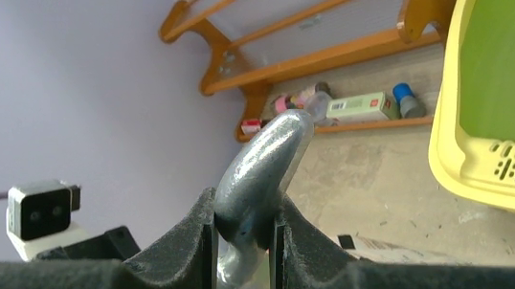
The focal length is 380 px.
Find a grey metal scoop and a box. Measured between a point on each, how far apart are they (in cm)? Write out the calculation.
Grey metal scoop: at (256, 180), depth ~ 10.2 cm
Box: at (370, 107), depth ~ 59.5 cm
Offset in the image plane ~ 20.9 cm
Depth offset = 59.5 - 10.2 = 49.3 cm
Total distance = sqrt(offset in the image plane**2 + depth offset**2) = sqrt(20.9**2 + 49.3**2) = 53.5 cm
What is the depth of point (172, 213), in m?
0.830
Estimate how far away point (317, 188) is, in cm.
67.8
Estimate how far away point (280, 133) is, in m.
0.099
